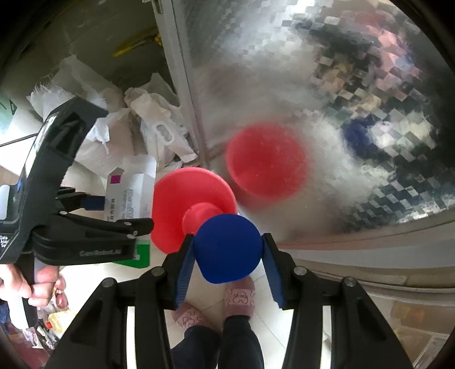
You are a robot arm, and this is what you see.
the blue cap at (228, 242) real width (metres): 0.04
the blue cap at (228, 242) observed depth (metres): 0.10
